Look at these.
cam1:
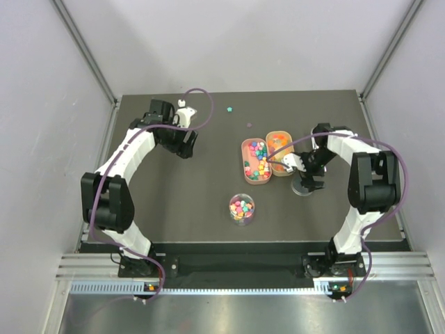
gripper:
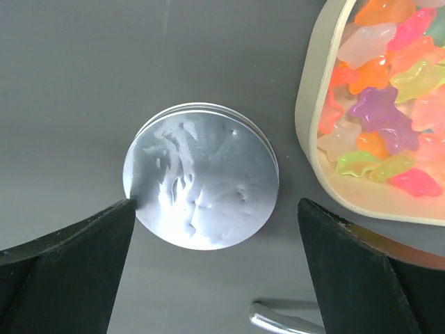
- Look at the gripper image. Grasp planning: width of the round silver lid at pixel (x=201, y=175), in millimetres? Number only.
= 82
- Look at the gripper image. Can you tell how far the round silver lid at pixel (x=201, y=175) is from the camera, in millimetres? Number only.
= 139
